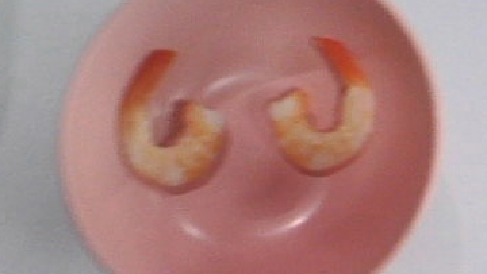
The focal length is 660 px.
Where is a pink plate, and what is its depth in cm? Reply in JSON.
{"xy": [264, 246], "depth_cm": 28.4}
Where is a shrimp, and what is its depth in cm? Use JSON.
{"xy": [315, 151], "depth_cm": 28.3}
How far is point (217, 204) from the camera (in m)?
0.287
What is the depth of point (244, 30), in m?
0.274
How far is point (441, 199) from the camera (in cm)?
29.8
